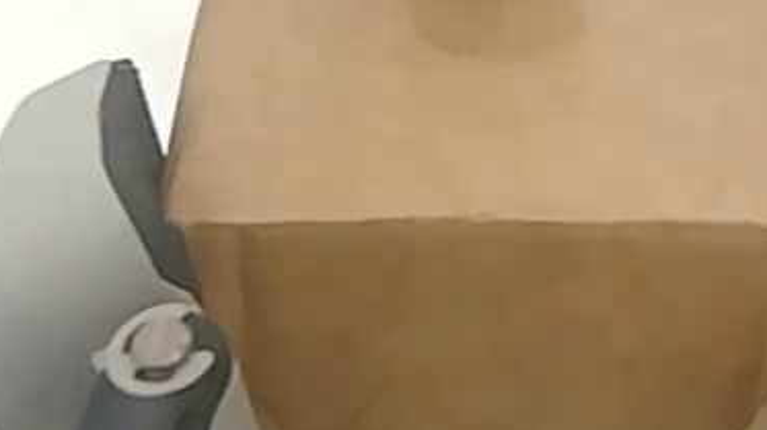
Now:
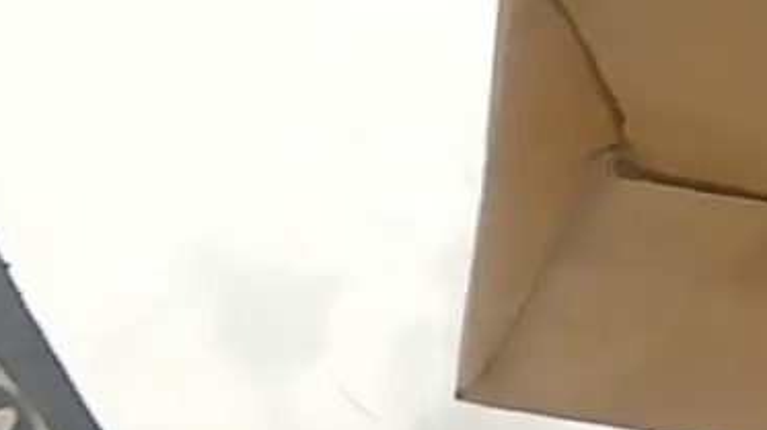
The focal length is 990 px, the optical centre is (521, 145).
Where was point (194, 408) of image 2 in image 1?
hidden
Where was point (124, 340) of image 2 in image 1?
out of view
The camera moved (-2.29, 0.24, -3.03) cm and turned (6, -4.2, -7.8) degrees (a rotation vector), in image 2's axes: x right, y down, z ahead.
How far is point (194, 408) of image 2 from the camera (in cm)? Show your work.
Match in image 1: hidden, so can't triangulate
Estimated depth: about 36.2 cm
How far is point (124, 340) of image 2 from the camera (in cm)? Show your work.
Match in image 1: out of view, so can't triangulate
Estimated depth: about 37.6 cm
